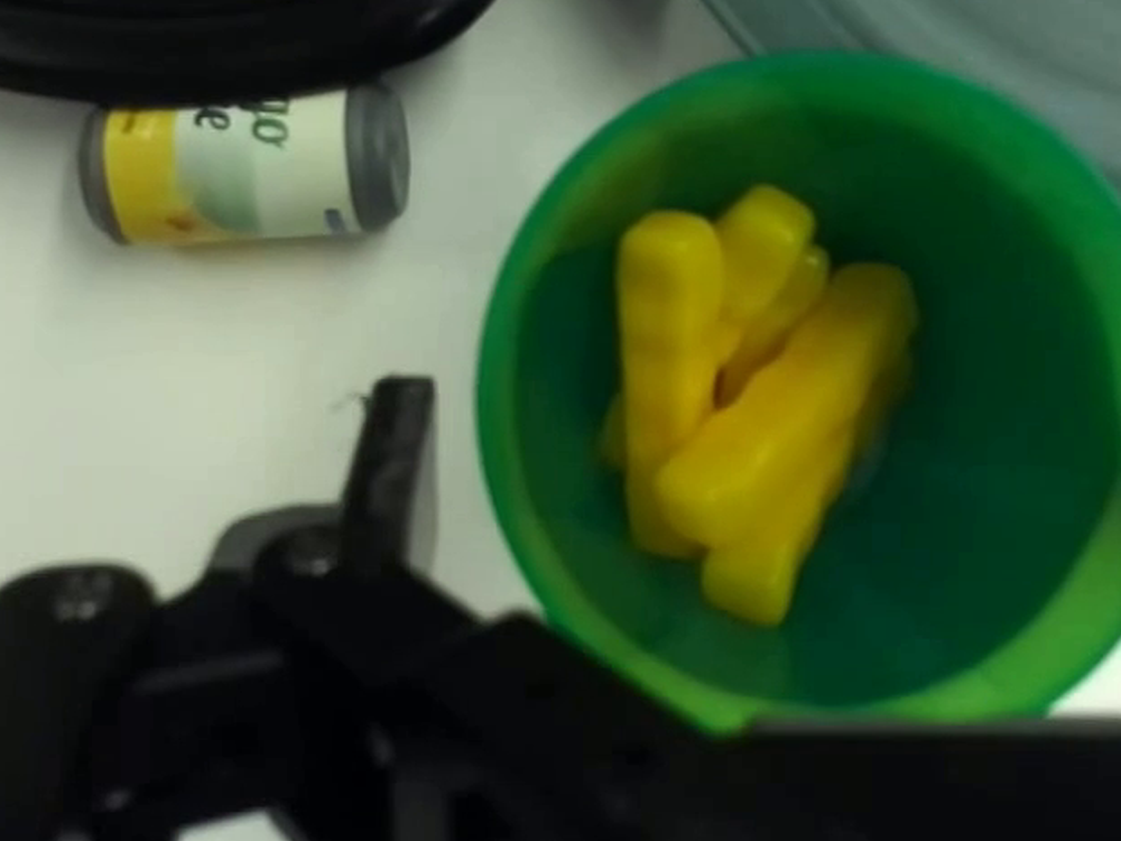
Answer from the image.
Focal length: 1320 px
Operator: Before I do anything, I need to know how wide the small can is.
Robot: 2.4 cm
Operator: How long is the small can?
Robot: 5.6 cm
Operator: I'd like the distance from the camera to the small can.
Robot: 22.5 cm
